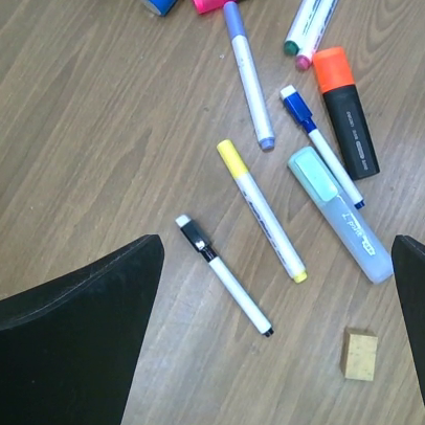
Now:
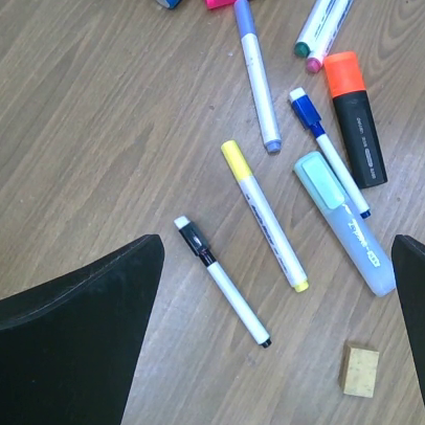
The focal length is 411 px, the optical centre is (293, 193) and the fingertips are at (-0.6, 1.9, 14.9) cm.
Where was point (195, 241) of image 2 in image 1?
[196, 238]
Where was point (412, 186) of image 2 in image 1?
[405, 175]
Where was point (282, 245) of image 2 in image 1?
[279, 238]
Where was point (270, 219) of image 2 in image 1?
[267, 214]
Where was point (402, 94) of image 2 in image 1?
[391, 86]
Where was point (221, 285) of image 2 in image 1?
[223, 279]
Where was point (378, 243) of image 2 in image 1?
[373, 232]
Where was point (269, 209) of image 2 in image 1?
[266, 205]
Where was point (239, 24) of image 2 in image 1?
[228, 27]
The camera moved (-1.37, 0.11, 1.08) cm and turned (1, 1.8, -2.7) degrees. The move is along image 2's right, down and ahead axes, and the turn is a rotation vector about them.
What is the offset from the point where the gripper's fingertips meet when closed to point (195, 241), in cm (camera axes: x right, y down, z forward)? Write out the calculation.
Same point in image 1: (196, 238)
Lens distortion: small
Corrected for the turn = (196, 238) rotated by (-1, -1.8, 2.7) degrees = (180, 241)
Disparity in x = 180 - 195 = -15 px
Pixels from centre = 180 - 293 = -113 px
Depth = (focal length * move right - pixels from centre * move ahead) / disparity = (411 * (-1.37) - (-113) * 1.08) / (-15) = (-563.07 - (-122.04)) / (-15) = -441.03 / (-15) = 29.4 cm
Right of the camera = (x - centre x) * depth / focal length = (195 - 293) * 29.4 / 411 = -7.0 cm
Down from the camera = (y - centre y) * depth / focal length = (241 - 193) * 29.4 / 411 = 3.4 cm
From the fingertips = (right, down, depth) - fingertips = (-7.0, 3.4, 29.4) - (-0.6, 1.9, 14.9) = (-6.4, 1.5, 14.5) cm
Between the fingers? no
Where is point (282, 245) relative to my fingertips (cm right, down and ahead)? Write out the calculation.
Same point in image 1: (279, 238)
Lens distortion: small
Corrected for the turn = (279, 238) rotated by (-1, -1.8, 2.7) degrees = (264, 244)
Disparity in x = 264 - 282 = -18 px
Pixels from centre = 264 - 293 = -29 px
Depth = (focal length * move right - pixels from centre * move ahead) / disparity = (411 * (-1.37) - (-29) * 1.08) / (-18) = (-563.07 - (-31.32)) / (-18) = -531.75 / (-18) = 29.5 cm
Right of the camera = (x - centre x) * depth / focal length = (282 - 293) * 29.5 / 411 = -0.8 cm
Down from the camera = (y - centre y) * depth / focal length = (245 - 193) * 29.5 / 411 = 3.7 cm
From the fingertips = (right, down, depth) - fingertips = (-0.8, 3.7, 29.5) - (-0.6, 1.9, 14.9) = (-0.2, 1.8, 14.6) cm
Between the fingers? no
